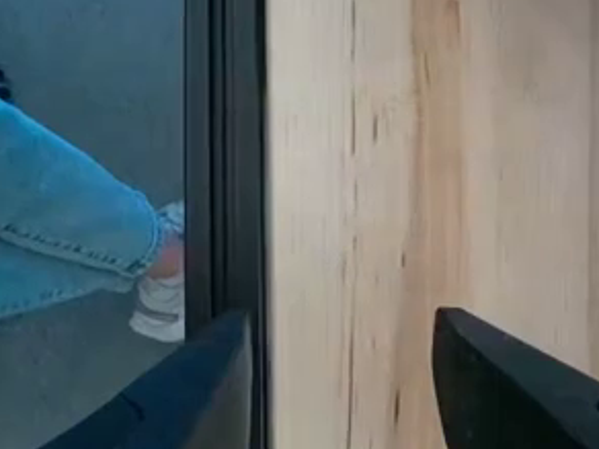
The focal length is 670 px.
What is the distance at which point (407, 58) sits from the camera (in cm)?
17.8

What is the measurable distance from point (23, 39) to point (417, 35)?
1.079 m

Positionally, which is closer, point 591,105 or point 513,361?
point 513,361

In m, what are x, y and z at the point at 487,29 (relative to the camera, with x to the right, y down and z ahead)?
(0.050, -0.052, 0.178)

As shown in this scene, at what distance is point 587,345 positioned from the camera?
170 mm

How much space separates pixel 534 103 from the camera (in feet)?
0.577

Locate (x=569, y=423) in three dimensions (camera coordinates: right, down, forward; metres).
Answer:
(0.028, 0.020, 0.069)

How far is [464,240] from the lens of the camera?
0.173m

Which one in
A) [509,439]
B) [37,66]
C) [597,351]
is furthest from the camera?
[37,66]

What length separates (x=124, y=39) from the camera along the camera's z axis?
1.090 m

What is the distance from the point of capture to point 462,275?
17.3 centimetres

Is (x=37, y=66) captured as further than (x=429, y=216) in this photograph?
Yes

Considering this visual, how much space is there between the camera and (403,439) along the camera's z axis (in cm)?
17.0

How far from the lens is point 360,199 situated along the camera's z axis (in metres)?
0.175

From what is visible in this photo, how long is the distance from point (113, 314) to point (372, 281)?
923 mm

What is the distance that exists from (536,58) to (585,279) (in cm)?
5.9

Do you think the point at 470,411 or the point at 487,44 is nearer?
the point at 470,411

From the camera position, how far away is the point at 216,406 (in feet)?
0.243

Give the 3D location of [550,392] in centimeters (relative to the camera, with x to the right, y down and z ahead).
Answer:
(2.9, 1.9, 7.6)

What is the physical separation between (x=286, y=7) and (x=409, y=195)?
2.39 inches

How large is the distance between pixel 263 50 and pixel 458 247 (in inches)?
2.90

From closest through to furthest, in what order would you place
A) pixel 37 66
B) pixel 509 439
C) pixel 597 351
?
pixel 509 439 → pixel 597 351 → pixel 37 66

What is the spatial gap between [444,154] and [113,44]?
3.335 ft
